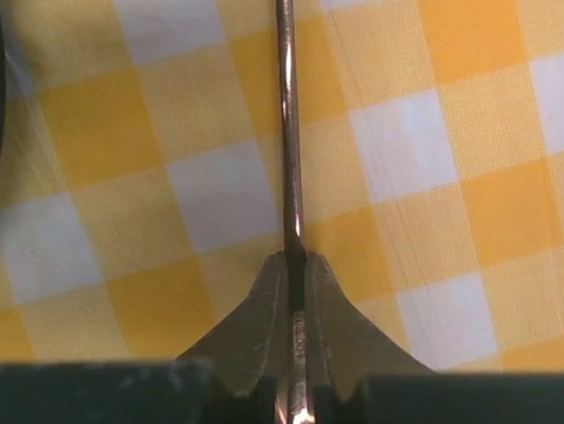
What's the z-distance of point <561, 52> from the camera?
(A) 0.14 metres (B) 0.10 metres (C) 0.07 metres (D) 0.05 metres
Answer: A
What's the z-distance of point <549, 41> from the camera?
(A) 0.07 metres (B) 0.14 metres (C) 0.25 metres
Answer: B
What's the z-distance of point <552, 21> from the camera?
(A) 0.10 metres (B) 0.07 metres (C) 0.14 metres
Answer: C
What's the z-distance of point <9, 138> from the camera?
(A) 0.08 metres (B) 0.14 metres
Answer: B
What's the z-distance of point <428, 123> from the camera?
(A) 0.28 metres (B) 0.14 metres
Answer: B
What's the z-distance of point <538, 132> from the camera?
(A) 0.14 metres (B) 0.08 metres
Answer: A
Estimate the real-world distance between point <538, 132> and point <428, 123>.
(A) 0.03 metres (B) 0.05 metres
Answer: A
